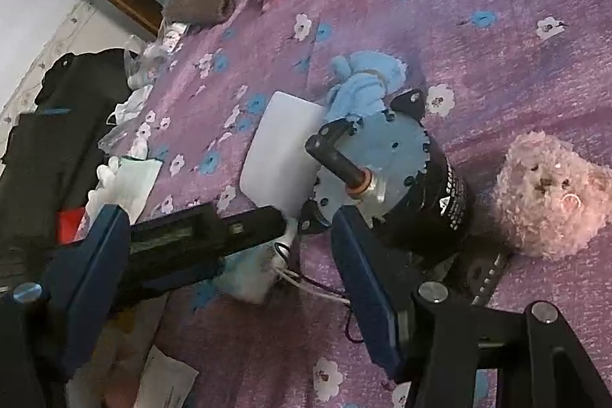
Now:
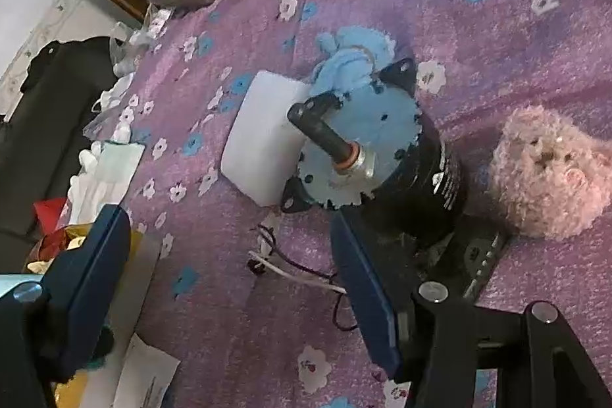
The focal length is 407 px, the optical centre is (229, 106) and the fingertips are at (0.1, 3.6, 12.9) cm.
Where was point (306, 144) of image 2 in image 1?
[322, 170]
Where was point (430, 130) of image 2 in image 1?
[438, 156]
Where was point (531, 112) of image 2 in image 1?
[533, 139]
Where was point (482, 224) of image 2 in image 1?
[485, 244]
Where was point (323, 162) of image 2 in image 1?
[337, 187]
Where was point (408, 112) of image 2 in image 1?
[417, 141]
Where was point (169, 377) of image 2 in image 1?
[188, 387]
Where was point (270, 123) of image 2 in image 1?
[287, 144]
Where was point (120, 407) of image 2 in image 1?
out of view
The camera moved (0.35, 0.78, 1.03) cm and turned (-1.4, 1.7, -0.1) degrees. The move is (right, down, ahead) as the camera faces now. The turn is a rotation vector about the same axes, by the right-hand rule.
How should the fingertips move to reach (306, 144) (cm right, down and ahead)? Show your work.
Same point in image 1: (322, 170)
Lens distortion: small
Without the rotation = (322, 170) rotated by (1.4, -1.7, 0.1) degrees = (309, 160)
Disparity in y = 160 - 144 = 16 px
Pixels from centre = 160 - 106 = 54 px
Depth = (focal length * move down - pixels from centre * move ahead) / disparity = (407 * 0.78 - 54 * 1.03) / 16 = (317.46 - 55.62) / 16 = 261.84 / 16 = 16.4 cm
Right of the camera = (x - centre x) * depth / focal length = (306 - 229) * 16.4 / 407 = 3.1 cm
Down from the camera = (y - centre y) * depth / focal length = (144 - 106) * 16.4 / 407 = 1.5 cm
From the fingertips = (right, down, depth) - fingertips = (3.1, 1.5, 16.4) - (0.1, 3.6, 12.9) = (3.0, -2.1, 3.5) cm
Between the fingers? no
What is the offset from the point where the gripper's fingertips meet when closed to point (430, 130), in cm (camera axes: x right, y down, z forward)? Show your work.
Same point in image 1: (438, 156)
Lens distortion: too large to triangulate
Depth by eye ~ 13.6 cm
Right of the camera ~ 7.4 cm
Down from the camera ~ 0.9 cm
From the fingertips = (right, down, depth) - fingertips = (7.4, 0.9, 13.6) - (0.1, 3.6, 12.9) = (7.3, -2.7, 0.7) cm
Between the fingers? no
